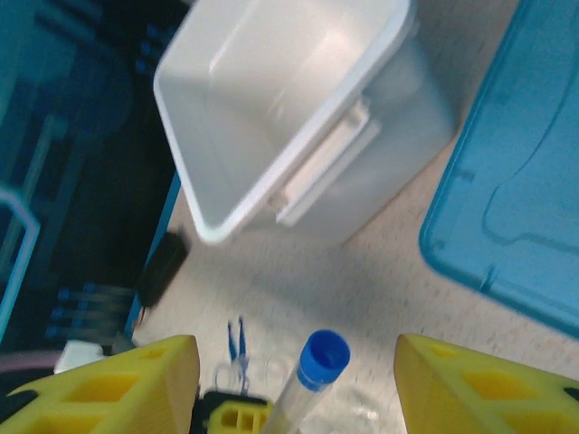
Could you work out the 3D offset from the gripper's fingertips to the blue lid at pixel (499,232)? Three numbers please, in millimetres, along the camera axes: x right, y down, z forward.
[174, -24, 202]
